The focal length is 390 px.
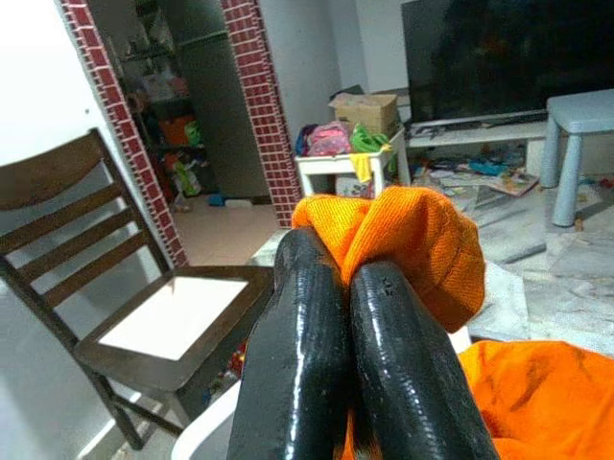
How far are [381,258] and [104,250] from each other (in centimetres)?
120.1

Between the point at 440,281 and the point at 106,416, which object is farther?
the point at 106,416

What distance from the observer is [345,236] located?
85mm

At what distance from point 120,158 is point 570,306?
1499 mm

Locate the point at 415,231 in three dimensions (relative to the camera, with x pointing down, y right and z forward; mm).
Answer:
(0, 23, 85)

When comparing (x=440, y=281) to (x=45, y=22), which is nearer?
(x=440, y=281)

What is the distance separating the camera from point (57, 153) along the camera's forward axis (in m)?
0.979

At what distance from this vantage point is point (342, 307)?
73mm

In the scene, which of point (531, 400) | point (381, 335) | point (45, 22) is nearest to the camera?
point (381, 335)

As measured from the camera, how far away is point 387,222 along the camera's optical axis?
0.081 metres

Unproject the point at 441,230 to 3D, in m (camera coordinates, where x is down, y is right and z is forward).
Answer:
(0.000, 0.030, 0.087)

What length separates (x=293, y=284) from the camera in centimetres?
7.4

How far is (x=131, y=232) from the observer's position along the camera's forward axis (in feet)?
3.893

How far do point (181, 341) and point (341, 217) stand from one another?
86.3 cm

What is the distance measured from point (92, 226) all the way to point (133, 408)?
0.487 m

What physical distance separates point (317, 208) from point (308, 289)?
25mm

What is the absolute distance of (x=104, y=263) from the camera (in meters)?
1.021

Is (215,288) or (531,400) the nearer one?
(531,400)

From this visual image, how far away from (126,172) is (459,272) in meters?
1.238

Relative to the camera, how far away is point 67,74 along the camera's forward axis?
1.033 meters

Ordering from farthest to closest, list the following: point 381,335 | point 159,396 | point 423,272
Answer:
point 159,396 → point 423,272 → point 381,335

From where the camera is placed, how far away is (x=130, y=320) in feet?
3.191

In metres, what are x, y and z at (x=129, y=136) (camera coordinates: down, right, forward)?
(-0.283, -0.550, 1.172)
